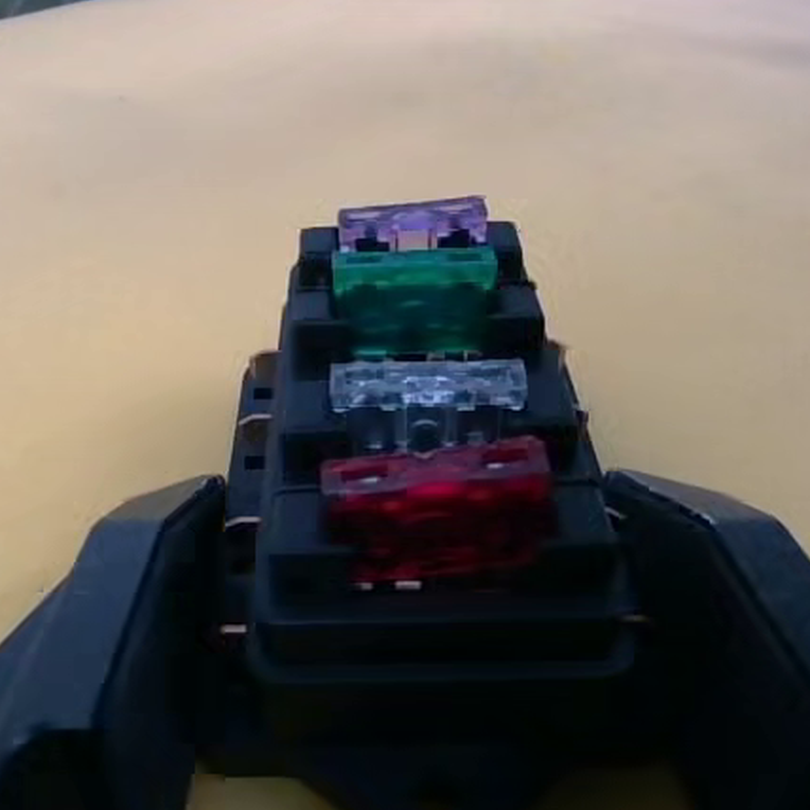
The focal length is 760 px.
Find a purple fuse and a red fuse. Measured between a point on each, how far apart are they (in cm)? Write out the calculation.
Purple fuse: pixel (415, 224), depth ≈ 11.3 cm
Red fuse: pixel (453, 511), depth ≈ 7.4 cm
Difference in the image plane ≈ 3.9 cm
Depth difference = 11.3 − 7.4 = 3.9 cm
Distance = √(difference in the image plane² + depth difference²) = √(3.9² + 3.9²) = 5.5 cm
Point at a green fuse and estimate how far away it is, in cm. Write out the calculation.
Pixel: (419, 299)
Edge pixels: (336, 305), (491, 298)
Size in the image = √((491 − 336)² + (305 − 298)²) = 155 px
Real size ≈ 2.1 cm
Depth = focal length × real size ÷ size in the image = 760 × 2.1 ÷ 155 = 10.3 cm
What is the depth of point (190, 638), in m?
0.077
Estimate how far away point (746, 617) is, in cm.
6.3
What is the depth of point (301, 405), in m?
0.094
